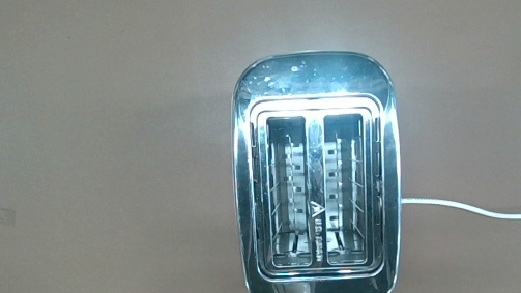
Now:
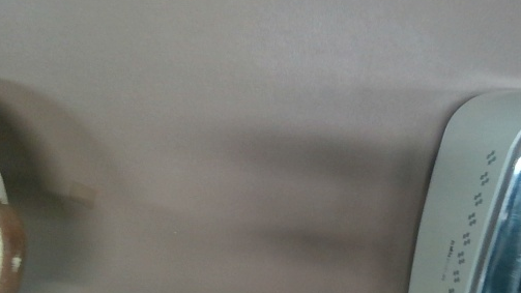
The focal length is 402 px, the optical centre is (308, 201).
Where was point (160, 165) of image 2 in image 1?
[62, 181]
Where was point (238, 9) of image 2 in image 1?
[100, 62]
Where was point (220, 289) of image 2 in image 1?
[124, 269]
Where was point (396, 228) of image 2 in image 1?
hidden
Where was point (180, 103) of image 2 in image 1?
[70, 133]
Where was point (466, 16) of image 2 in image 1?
[252, 39]
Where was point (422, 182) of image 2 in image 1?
hidden
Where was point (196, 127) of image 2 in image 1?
[84, 148]
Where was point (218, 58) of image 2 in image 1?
[91, 97]
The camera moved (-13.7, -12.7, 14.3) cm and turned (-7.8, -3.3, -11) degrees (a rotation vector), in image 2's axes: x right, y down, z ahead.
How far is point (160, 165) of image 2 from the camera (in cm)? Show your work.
In image 1: (62, 181)
Lens distortion: small
Without the rotation = (62, 181) rotated by (7.8, 3.3, 11) degrees = (101, 83)
Disparity in y = 83 - 165 = -82 px
Pixels from centre = 83 - 201 = -118 px
Depth = (focal length * move down - pixels from centre * move ahead) / disparity = (402 * (-12.7) - (-118) * 14.3) / (-82) = (-5105.4 - (-1687.4)) / (-82) = -3418 / (-82) = 41.7 cm
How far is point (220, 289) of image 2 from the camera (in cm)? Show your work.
In image 1: (124, 269)
Lens distortion: small
Without the rotation = (124, 269) rotated by (7.8, 3.3, 11) degrees = (148, 180)
Disparity in y = 180 - 289 = -109 px
Pixels from centre = 180 - 201 = -21 px
Depth = (focal length * move down - pixels from centre * move ahead) / disparity = (402 * (-12.7) - (-21) * 14.3) / (-109) = (-5105.4 - (-300.3)) / (-109) = -4805.1 / (-109) = 44.1 cm
